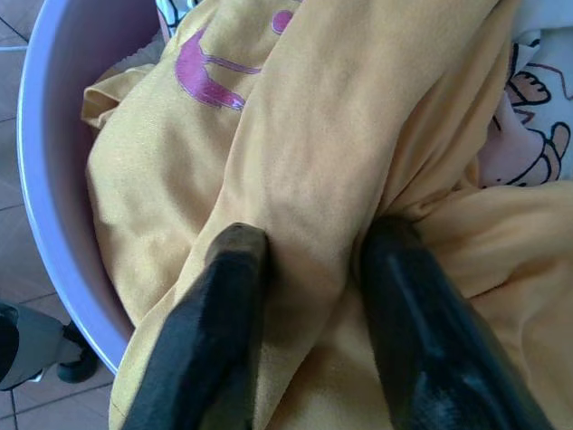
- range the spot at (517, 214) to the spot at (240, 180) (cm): 7.2
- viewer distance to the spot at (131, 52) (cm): 18.5
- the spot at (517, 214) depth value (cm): 9.0
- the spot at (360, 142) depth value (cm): 8.0
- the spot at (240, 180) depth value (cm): 10.4
